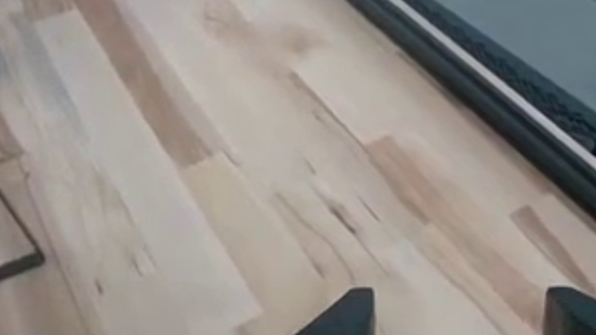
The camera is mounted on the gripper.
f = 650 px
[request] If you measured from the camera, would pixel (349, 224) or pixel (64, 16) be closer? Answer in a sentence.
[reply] Between pixel (64, 16) and pixel (349, 224), the nearer to the camera turns out to be pixel (349, 224).
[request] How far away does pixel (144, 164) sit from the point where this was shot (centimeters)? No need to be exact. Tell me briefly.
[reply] Pixel (144, 164) lies at roughly 52 centimetres from the camera.
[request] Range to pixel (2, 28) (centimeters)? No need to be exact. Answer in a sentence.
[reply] The distance between the camera and pixel (2, 28) comes out to 67 centimetres.
